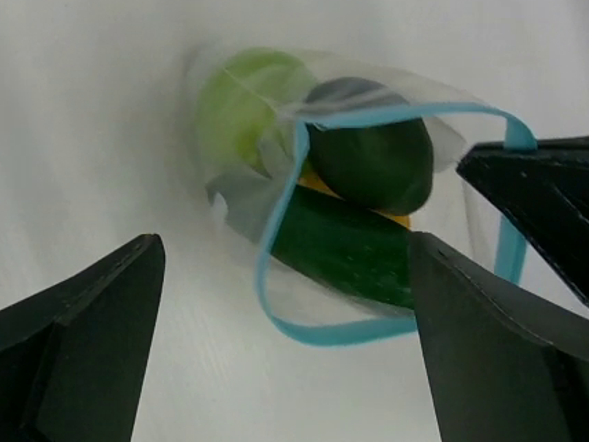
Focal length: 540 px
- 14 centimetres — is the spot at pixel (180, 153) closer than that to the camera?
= no
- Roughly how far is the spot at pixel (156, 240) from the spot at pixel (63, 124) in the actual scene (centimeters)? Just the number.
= 19.2
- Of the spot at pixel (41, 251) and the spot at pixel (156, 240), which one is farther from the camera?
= spot at pixel (41, 251)
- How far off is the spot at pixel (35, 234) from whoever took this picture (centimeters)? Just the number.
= 29.1
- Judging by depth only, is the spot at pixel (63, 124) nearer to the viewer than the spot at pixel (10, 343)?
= no
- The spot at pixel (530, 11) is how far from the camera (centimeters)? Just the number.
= 52.6
